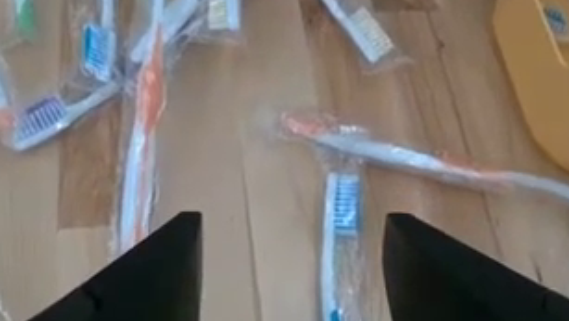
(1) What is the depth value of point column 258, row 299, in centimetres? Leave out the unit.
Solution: 27.5
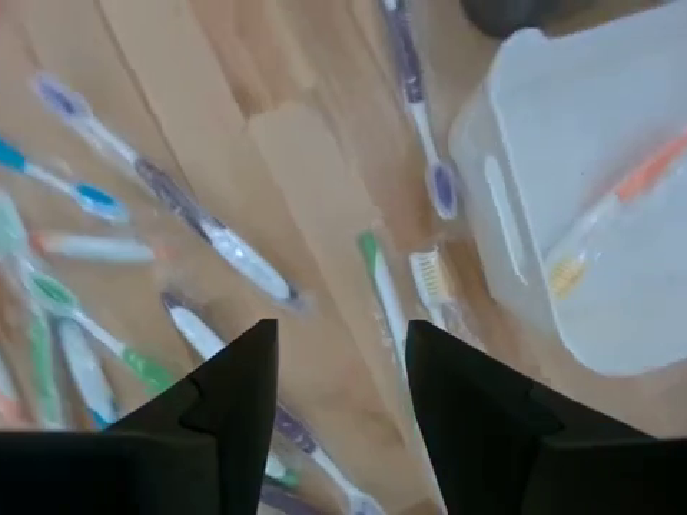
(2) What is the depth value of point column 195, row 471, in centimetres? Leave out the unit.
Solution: 4.7
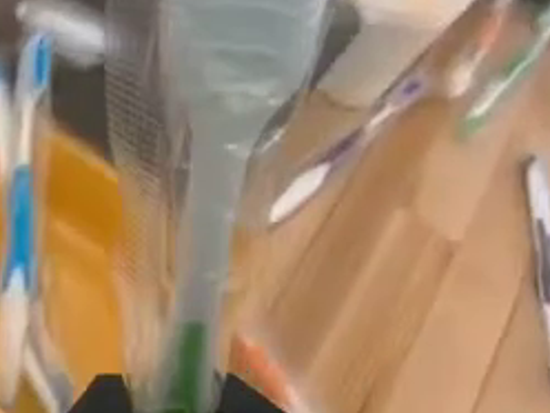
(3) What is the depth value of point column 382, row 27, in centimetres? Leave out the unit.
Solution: 46.0
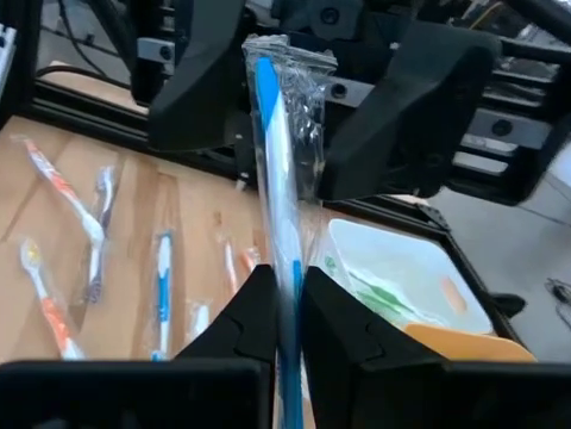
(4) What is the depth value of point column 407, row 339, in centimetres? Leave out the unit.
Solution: 6.8
